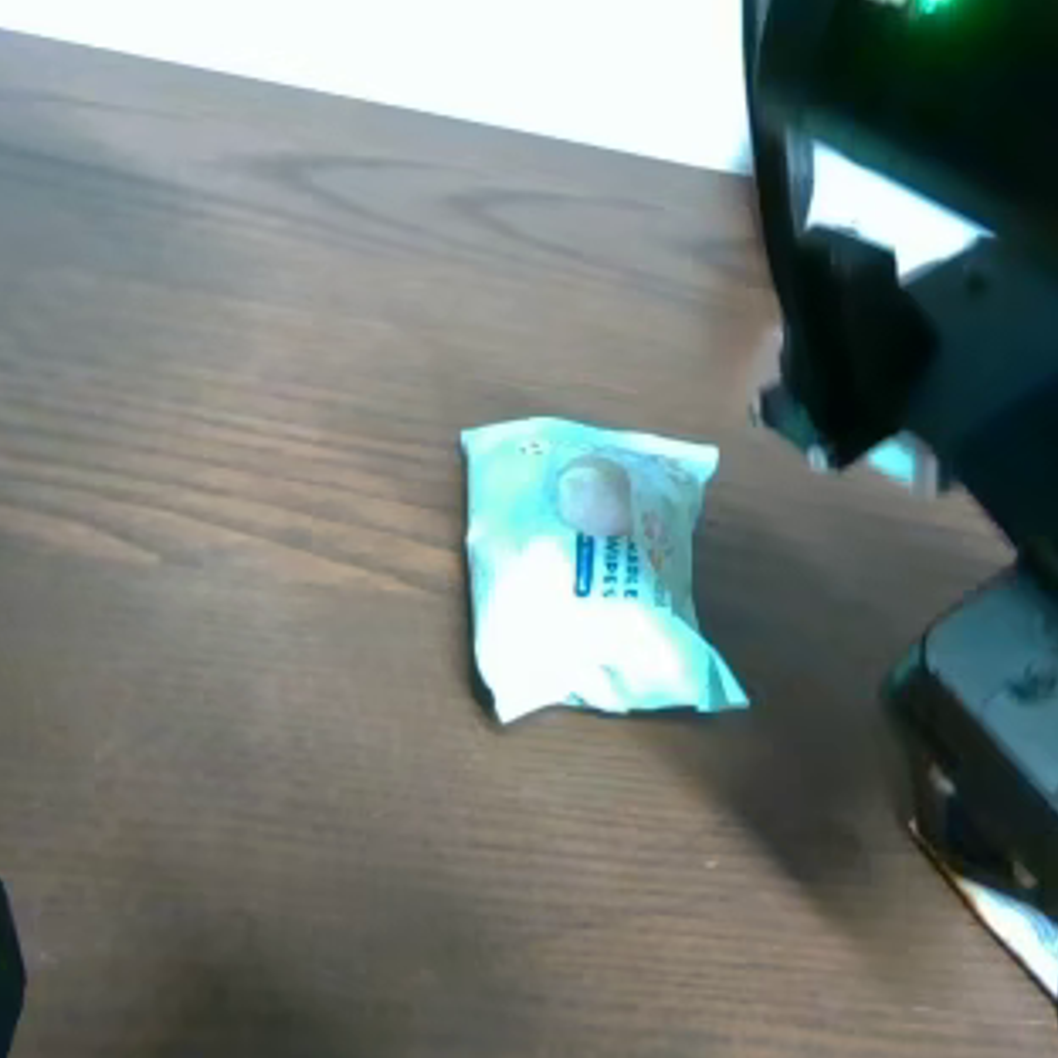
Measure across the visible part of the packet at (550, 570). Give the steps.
Real size ~ 6.3 cm
Edge pixels: (468, 578), (688, 559)
Apparent size = sqrt((688 - 468)**2 + (578 - 559)**2) = 221 px
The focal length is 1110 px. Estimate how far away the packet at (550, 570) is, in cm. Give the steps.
Distance = focal length * real size / apparent size = 1110 * 6.3 / 221 = 31.6 cm
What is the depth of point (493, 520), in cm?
32.2
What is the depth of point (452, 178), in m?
0.514
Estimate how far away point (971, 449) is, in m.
0.194
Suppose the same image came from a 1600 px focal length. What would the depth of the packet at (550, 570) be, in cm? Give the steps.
Distance = focal length * real size / apparent size = 1600 * 6.3 / 221 = 45.6 cm
